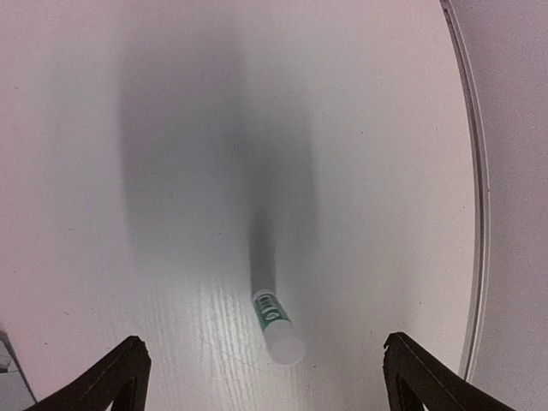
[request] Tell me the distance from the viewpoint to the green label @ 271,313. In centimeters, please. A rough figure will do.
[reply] about 18 centimeters
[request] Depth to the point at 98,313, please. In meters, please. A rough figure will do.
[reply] about 0.20 meters
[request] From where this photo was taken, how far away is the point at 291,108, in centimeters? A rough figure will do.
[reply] about 22 centimeters
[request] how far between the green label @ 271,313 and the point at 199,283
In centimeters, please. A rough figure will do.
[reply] about 7 centimeters
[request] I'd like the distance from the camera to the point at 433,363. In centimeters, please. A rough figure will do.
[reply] about 7 centimeters
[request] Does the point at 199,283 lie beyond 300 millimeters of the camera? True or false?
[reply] false
